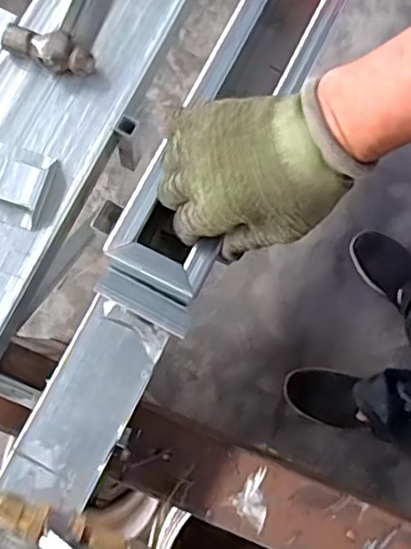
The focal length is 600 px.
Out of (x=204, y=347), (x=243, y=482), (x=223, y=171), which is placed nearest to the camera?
(x=223, y=171)

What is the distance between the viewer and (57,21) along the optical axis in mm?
581

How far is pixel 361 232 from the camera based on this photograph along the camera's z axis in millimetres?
1316

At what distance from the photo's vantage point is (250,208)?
15.19 inches

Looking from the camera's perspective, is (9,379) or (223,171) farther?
(9,379)

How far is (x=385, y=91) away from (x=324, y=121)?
0.131 ft

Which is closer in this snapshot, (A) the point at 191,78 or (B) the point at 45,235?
(B) the point at 45,235

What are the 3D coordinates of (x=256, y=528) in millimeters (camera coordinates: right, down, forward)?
(50, 255, 638)

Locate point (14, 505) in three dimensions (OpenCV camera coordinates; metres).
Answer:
(-0.084, 0.101, 0.268)

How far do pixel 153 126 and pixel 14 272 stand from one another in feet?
2.673

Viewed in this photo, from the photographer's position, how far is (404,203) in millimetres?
1361

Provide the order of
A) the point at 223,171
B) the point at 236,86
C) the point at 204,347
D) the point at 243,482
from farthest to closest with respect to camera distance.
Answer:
1. the point at 204,347
2. the point at 243,482
3. the point at 236,86
4. the point at 223,171

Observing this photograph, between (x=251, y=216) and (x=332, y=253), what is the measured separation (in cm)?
97.9

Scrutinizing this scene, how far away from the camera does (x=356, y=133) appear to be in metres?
0.360

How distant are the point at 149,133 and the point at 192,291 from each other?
91.0 cm

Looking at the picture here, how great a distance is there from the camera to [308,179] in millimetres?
377

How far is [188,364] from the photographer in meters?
1.267

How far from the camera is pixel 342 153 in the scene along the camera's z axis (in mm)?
369

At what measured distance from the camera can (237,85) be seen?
581mm

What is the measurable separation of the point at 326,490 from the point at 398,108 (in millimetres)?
438

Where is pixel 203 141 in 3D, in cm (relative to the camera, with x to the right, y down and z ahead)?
(-0.1, -9.0, 39.6)

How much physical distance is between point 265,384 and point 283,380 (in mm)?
38

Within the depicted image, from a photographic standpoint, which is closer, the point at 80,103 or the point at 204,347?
the point at 80,103
